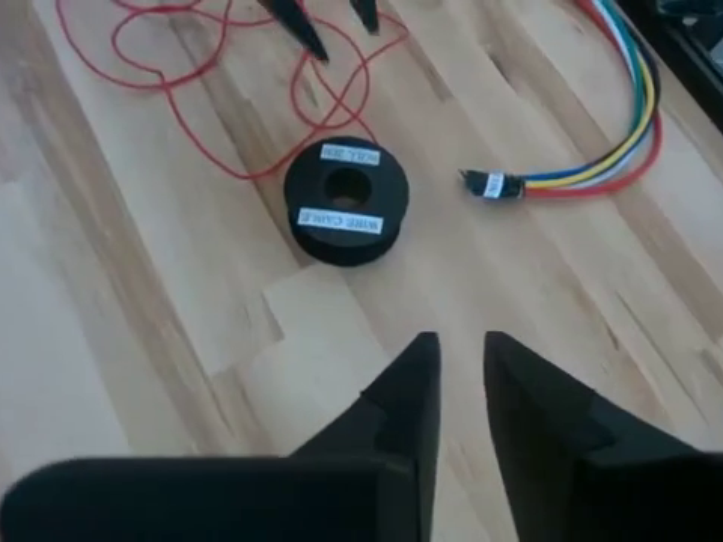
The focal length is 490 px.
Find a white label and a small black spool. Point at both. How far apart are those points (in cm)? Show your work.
White label: at (314, 217), depth ≈ 26.1 cm
Small black spool: at (344, 188), depth ≈ 28.1 cm
Gap in the image plane ≈ 2.3 cm
Depth gap = 28.1 - 26.1 = 2.0 cm
Distance = sqrt(gap in the image plane^2 + depth gap^2) = sqrt(2.3^2 + 2.0^2) = 3.0 cm
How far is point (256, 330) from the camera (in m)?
0.268
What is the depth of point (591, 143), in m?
0.357
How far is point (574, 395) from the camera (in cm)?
7.4
